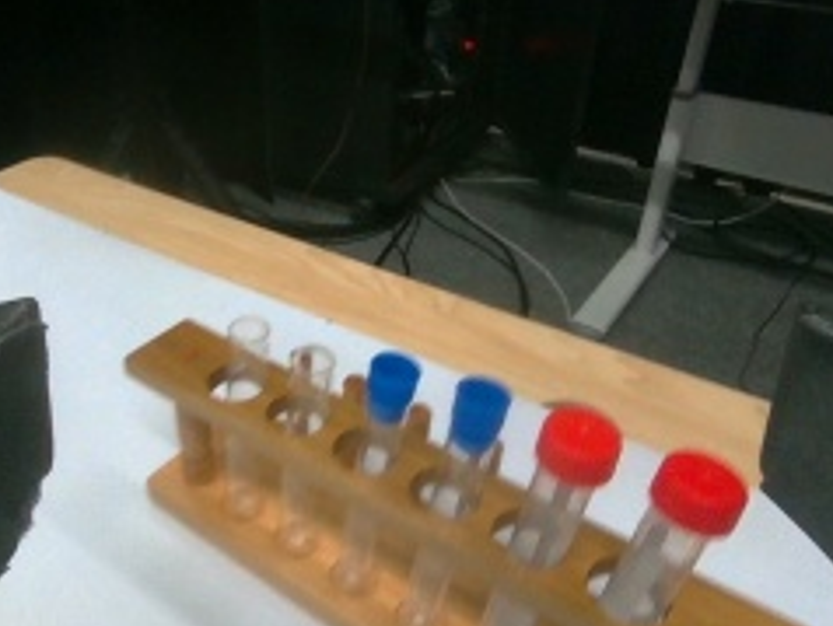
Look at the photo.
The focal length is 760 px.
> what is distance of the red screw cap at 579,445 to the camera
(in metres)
0.196 m.
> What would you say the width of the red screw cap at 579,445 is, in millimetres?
20 mm.
